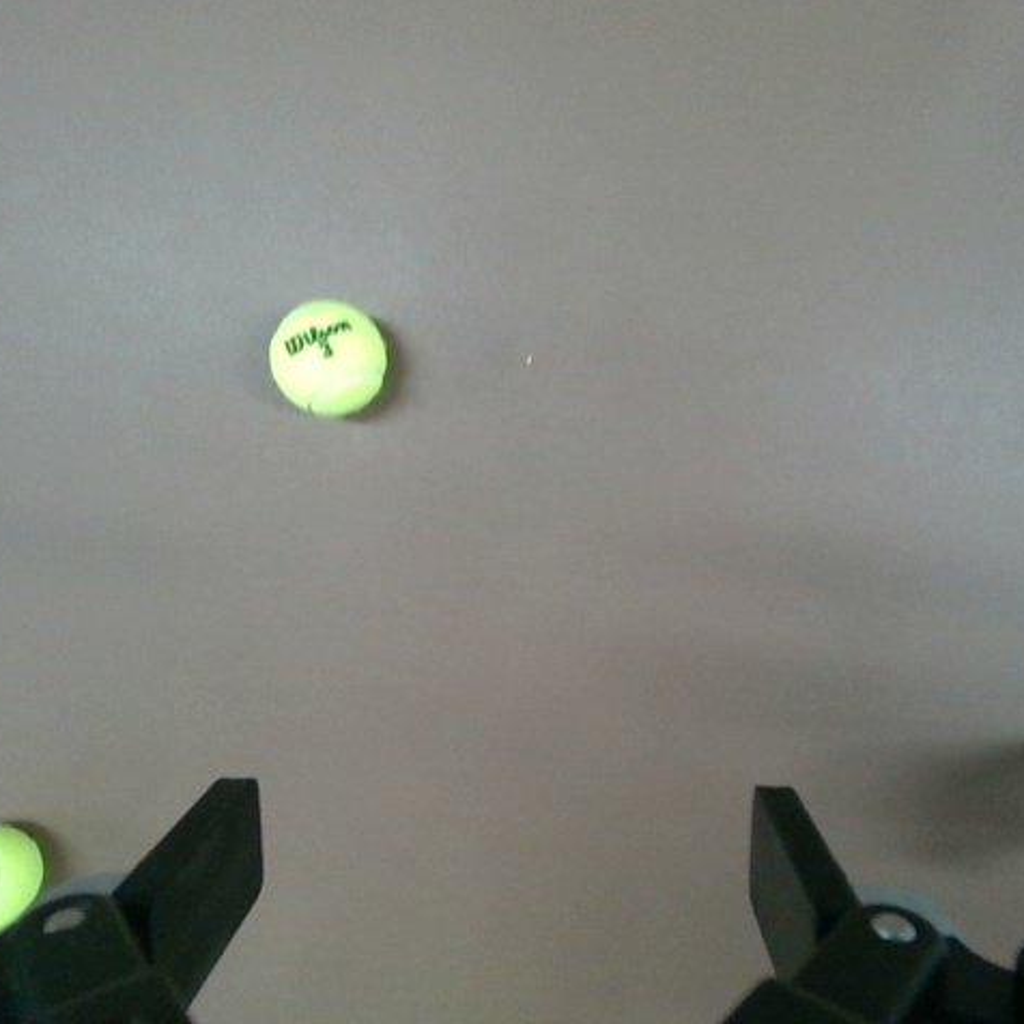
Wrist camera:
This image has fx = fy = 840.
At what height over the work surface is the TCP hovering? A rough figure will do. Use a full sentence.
The tool tip's height over the work surface is 40 cm.
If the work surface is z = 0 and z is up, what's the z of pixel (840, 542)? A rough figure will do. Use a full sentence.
Pixel (840, 542) is 0 cm above the work surface.
